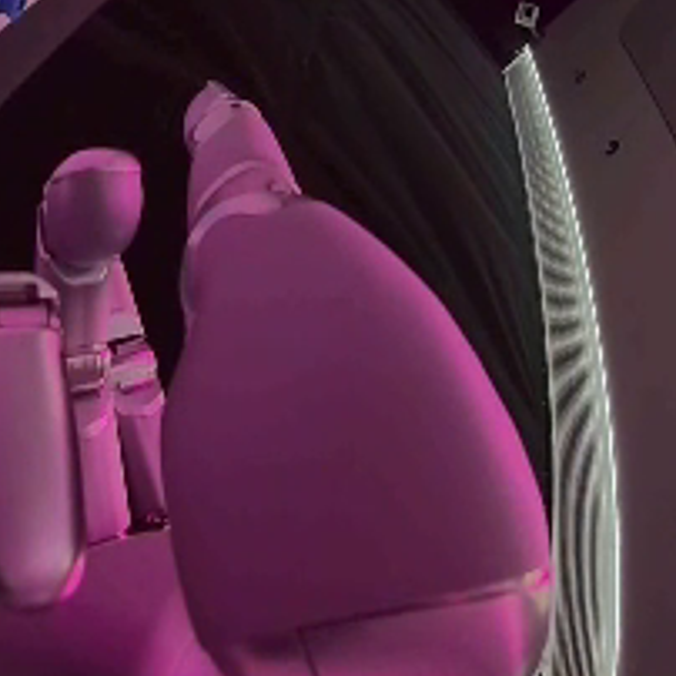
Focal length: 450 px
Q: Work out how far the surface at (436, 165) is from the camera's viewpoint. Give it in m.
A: About 1.424 m.
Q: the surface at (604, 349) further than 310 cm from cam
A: No.
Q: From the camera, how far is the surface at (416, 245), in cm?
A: About 115.2 cm.
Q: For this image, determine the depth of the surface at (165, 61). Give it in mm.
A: About 687 mm.
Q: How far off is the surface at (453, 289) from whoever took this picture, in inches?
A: About 48.8 in.
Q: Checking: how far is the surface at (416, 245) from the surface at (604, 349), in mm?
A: About 939 mm.
